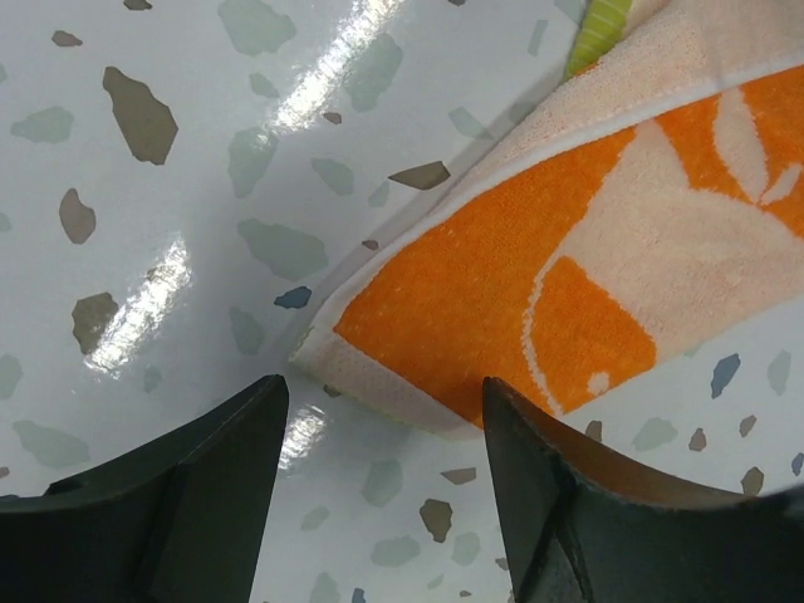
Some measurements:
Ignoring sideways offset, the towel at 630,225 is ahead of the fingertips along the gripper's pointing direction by 4.6 cm.
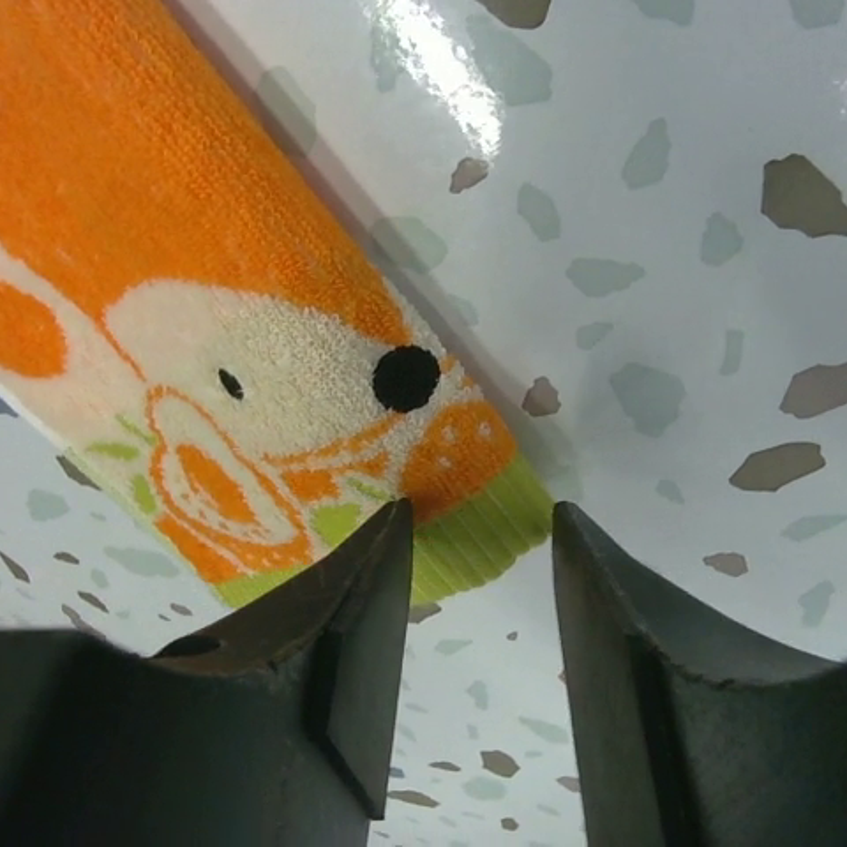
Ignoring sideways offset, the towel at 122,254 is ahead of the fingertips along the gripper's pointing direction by 4.0 cm.
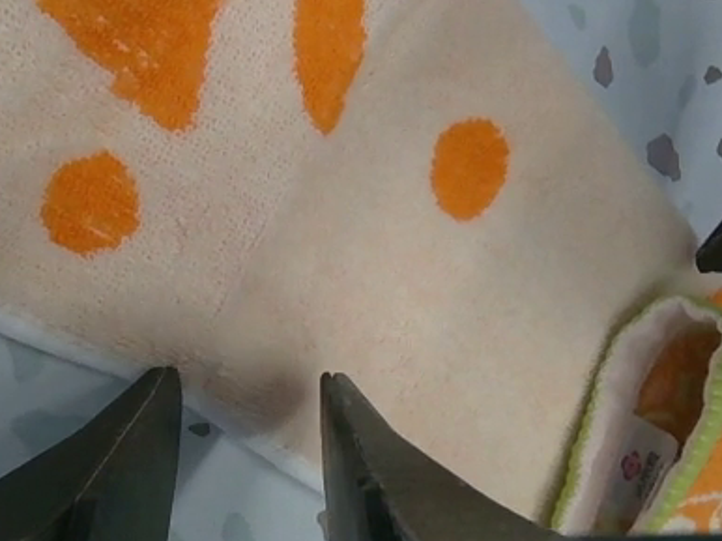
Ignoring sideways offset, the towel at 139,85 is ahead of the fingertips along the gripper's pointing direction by 3.8 cm.
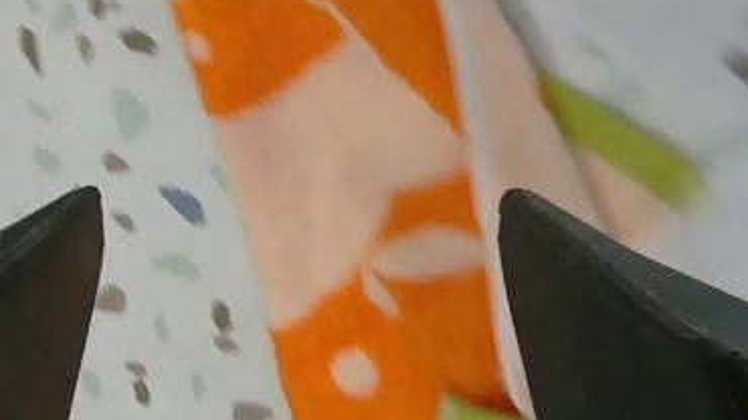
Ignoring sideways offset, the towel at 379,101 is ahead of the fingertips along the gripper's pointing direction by 7.1 cm.
